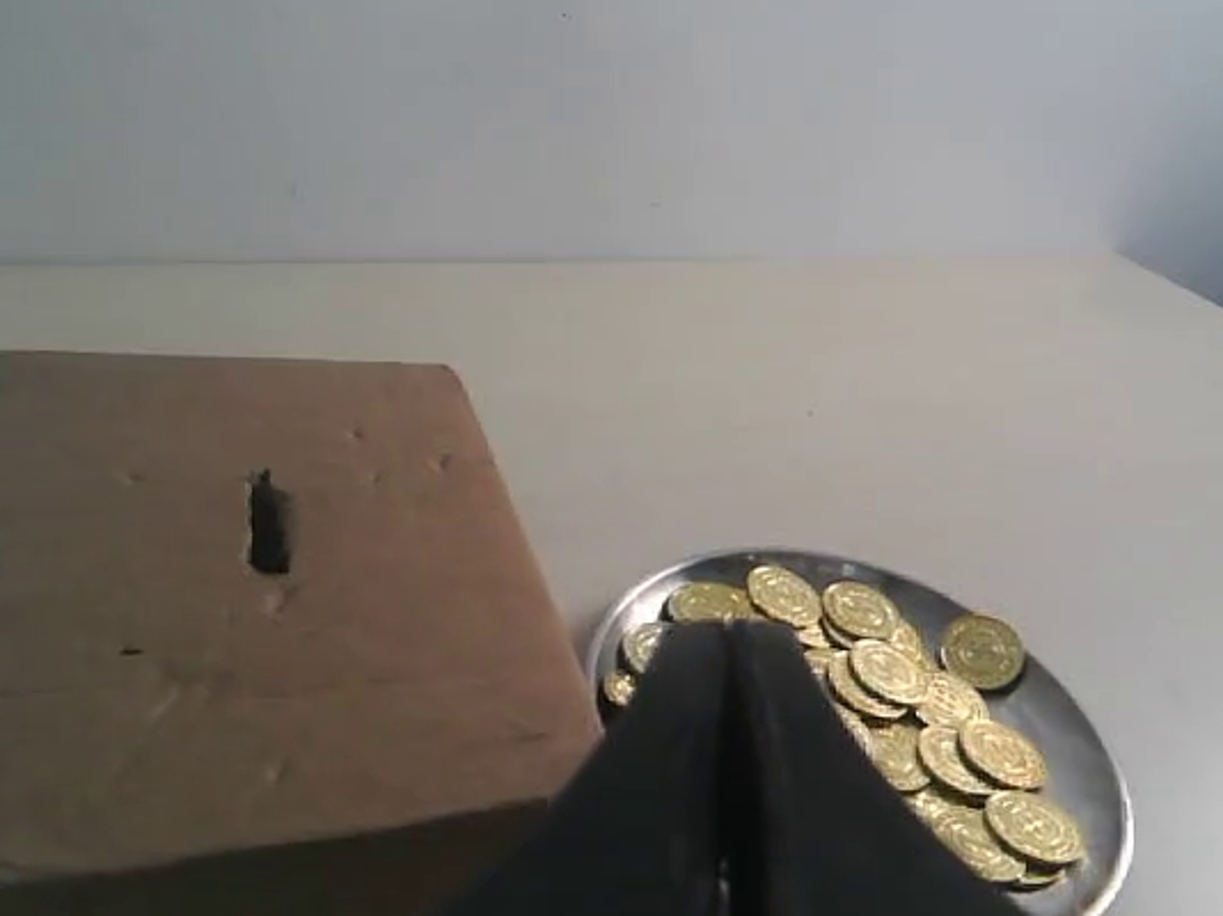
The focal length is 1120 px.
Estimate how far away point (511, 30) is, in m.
0.680
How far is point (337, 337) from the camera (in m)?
0.613
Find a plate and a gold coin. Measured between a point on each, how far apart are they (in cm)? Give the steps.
Plate: pixel (1038, 706), depth: about 46.3 cm
Gold coin: pixel (983, 649), depth: about 47.9 cm
Gap across the image: about 2.7 cm
Depth gap = 47.9 - 46.3 = 1.6 cm
Straight-line distance = sqrt(gap across the image^2 + depth gap^2) = sqrt(2.7^2 + 1.6^2) = 3.1 cm
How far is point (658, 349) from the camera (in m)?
0.695
